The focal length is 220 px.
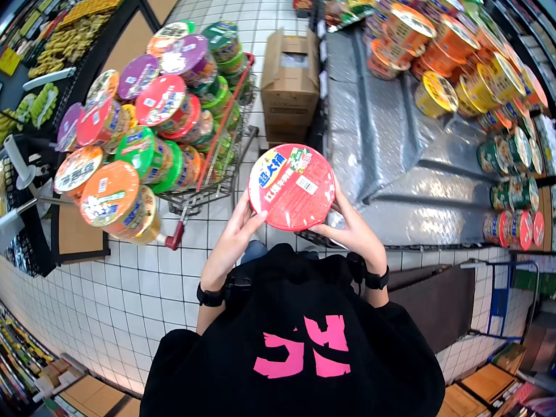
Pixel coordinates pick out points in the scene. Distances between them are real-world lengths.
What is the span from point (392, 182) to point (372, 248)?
34.6 centimetres

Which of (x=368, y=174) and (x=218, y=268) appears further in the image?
(x=368, y=174)

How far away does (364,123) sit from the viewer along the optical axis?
64.6 centimetres

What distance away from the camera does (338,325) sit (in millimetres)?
268

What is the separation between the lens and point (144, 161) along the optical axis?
42.6 cm

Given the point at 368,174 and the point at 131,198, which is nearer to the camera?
the point at 131,198

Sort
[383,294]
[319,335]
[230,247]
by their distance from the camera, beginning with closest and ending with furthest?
[319,335]
[230,247]
[383,294]

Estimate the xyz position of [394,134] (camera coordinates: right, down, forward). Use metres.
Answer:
(0.374, -0.238, 0.620)

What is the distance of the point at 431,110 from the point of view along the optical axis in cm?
55.0

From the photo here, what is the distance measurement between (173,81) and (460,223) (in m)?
1.054

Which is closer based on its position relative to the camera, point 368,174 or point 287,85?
point 368,174

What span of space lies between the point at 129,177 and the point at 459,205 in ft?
3.307

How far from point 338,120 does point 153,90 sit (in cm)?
56.4

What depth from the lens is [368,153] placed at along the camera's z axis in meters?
0.635

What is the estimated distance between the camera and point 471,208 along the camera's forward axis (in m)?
0.636

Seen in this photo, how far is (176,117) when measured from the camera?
0.465m

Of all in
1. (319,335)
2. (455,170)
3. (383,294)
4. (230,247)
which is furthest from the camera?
(455,170)

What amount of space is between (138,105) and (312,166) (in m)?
0.476

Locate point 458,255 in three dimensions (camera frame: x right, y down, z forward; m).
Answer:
(1.652, 0.433, 1.516)

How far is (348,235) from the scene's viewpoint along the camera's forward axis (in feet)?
1.160

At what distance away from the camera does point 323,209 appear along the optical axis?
14.65 inches

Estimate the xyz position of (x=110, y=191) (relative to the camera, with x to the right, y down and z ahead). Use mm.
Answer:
(-335, -34, 351)

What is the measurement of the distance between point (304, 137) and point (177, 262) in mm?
1231
